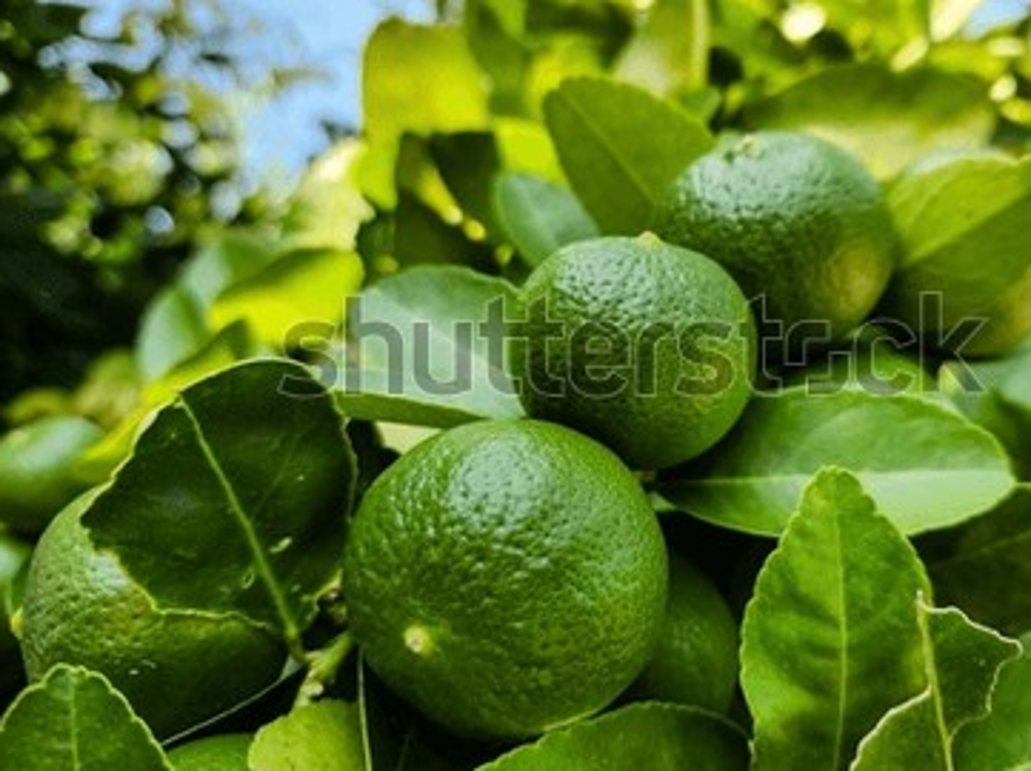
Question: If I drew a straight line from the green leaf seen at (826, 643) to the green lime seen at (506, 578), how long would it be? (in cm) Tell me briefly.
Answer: ~4.7 cm

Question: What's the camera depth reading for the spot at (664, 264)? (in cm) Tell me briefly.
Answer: 34.1 cm from the camera.

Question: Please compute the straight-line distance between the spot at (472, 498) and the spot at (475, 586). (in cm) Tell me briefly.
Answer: Just about 1.3 cm.

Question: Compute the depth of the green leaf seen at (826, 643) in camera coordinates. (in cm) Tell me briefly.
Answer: Depth: 30.0 cm.

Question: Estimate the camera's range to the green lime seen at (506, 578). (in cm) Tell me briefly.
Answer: I'd say 30.2 cm.

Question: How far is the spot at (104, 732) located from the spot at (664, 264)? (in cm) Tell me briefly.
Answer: Close to 11.8 cm.

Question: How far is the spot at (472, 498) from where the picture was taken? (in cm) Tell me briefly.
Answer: That's 30.7 cm.

